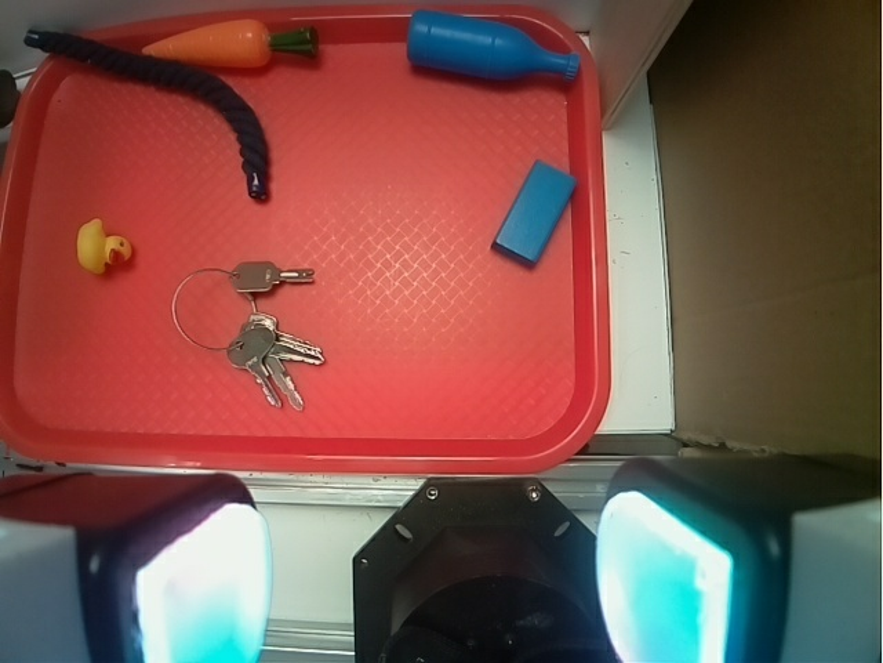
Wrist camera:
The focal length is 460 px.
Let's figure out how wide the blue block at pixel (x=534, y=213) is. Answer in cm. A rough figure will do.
3 centimetres
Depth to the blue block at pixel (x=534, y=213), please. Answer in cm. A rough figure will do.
28 centimetres
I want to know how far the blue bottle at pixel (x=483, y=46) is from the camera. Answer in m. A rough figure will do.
0.28 metres
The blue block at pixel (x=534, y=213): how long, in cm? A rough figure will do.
6 centimetres
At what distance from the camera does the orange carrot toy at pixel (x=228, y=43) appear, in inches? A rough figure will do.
11 inches
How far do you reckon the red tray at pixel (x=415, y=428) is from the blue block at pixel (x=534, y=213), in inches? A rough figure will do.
6 inches
